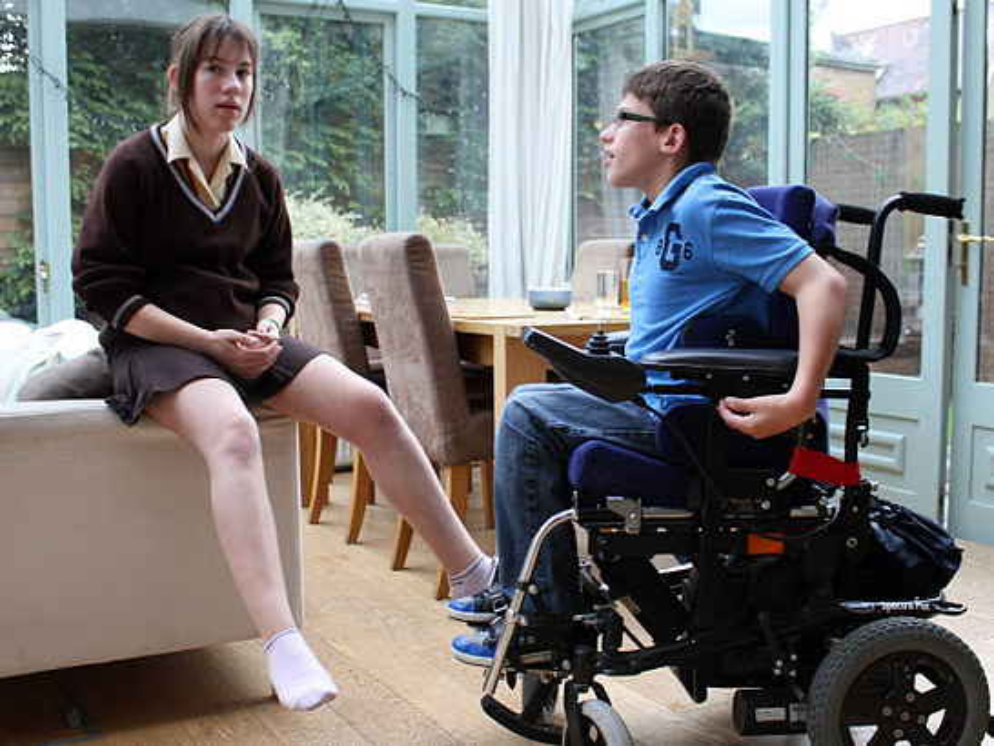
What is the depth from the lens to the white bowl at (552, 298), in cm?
348.4
